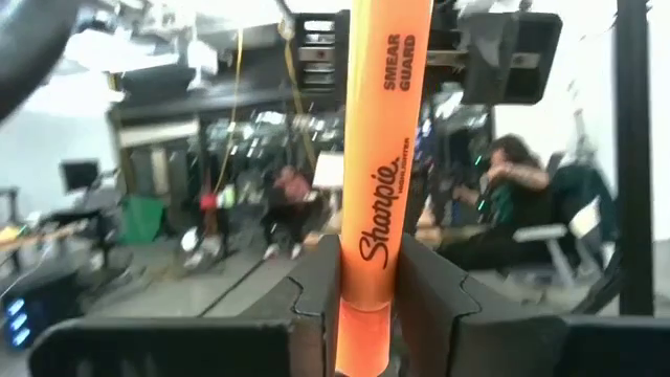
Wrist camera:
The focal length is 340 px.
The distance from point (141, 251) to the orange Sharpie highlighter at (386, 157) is 17.8 feet.
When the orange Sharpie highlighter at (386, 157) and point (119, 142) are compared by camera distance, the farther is point (119, 142).
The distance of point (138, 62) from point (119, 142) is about 4.3 feet.
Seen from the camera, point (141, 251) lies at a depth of 15.3 feet.
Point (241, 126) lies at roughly 15.4 feet from the camera.
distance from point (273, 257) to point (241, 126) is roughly 6.1 feet
